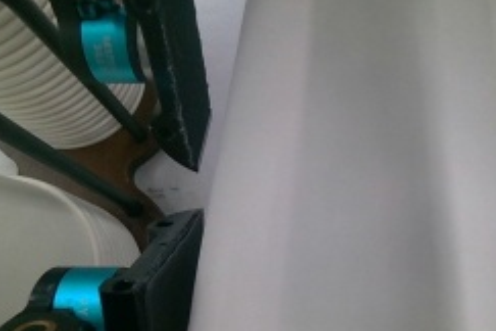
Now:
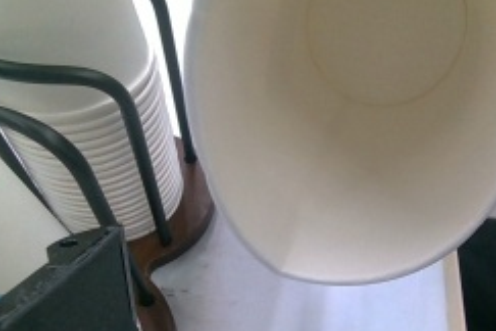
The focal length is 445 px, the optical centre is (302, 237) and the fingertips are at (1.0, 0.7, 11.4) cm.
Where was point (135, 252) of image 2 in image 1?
[106, 157]
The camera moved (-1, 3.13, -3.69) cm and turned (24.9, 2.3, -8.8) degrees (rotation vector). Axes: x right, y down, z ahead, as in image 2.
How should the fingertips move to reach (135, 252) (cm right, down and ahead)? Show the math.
Same point in image 1: (106, 157)
Lens distortion: small
Without the rotation = (106, 157) rotated by (-24.9, -2.3, 8.8) degrees = (83, 322)
Shift in y = 322 - 252 = 70 px
Pixels from centre = 322 - 237 = 85 px
Depth = (focal length · move down - pixels from centre · move ahead) / shift = (445 · 3.13 - 85 · (-3.69)) / 70 = (1392.85 - (-313.65)) / 70 = 1706.5 / 70 = 24.4 cm
Right of the camera = (x - centre x) · depth / focal length = (135 - 302) · 24.4 / 445 = -9.2 cm
Down from the camera = (y - centre y) · depth / focal length = (252 - 237) · 24.4 / 445 = 0.8 cm
Offset = (right, down, depth) - fingertips = (-9.2, 0.8, 24.4) - (1.0, 0.7, 11.4) = (-10.2, 0.1, 13.0) cm
Would closing now pinch that exact spot? no
